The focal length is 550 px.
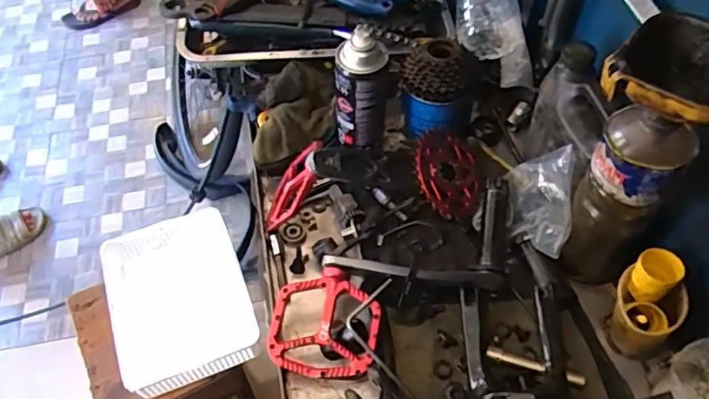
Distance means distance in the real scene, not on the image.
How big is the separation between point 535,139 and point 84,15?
2243 mm

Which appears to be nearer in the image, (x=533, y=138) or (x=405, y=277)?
(x=405, y=277)

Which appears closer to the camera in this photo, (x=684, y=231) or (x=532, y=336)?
(x=684, y=231)

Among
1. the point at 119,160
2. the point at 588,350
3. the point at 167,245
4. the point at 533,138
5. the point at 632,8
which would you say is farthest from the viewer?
the point at 119,160

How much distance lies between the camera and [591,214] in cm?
56.0

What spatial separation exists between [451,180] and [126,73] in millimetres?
1817

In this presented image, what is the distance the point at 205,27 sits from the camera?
2.558ft

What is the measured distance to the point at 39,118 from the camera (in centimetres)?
202.9

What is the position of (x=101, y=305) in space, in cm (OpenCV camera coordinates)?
(-52.7, 22.0, 115.4)

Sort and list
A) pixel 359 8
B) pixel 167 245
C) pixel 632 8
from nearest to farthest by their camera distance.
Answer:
pixel 632 8 < pixel 359 8 < pixel 167 245

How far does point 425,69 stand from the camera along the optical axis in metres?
0.695

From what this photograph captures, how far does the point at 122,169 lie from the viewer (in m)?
1.913

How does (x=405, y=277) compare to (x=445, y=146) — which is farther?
(x=445, y=146)

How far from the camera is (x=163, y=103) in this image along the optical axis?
2.014 meters

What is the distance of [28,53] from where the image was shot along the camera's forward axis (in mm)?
2195

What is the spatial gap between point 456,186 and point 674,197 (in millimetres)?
247

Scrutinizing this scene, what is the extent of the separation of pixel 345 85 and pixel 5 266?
1.514m

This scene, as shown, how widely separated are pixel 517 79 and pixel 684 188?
280 mm

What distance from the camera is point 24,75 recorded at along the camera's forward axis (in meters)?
2.143

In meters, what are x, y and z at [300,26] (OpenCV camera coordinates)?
(-0.075, -0.240, 0.768)

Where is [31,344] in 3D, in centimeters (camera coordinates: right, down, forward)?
(-88.4, 39.9, 151.8)

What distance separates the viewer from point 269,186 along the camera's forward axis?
767 millimetres

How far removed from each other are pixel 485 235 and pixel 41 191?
168.6 centimetres
